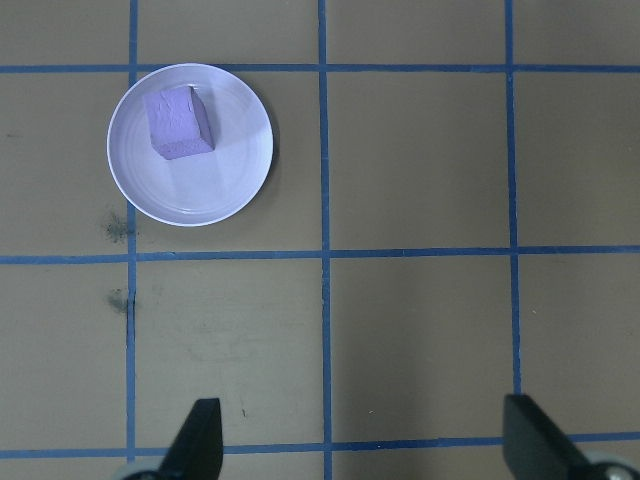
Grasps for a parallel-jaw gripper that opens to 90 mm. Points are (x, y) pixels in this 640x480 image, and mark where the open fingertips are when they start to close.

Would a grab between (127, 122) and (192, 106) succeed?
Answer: No

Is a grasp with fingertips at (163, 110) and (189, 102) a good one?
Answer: No

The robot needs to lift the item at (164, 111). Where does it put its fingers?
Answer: [[147, 132], [213, 117]]

